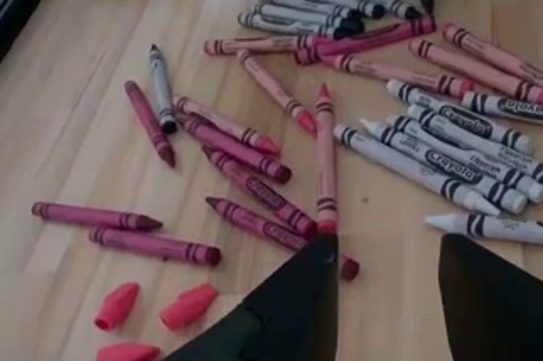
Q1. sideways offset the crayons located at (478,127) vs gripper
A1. right: 4.9 centimetres

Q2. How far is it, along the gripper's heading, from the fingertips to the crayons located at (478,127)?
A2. 14.0 centimetres

